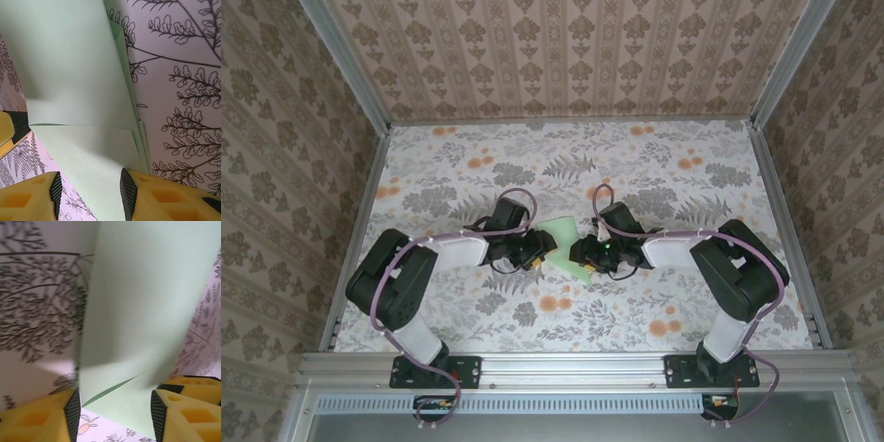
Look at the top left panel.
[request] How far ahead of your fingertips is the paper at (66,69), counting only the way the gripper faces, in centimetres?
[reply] 3.2
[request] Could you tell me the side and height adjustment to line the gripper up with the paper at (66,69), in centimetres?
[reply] left by 1.5 and up by 5.0
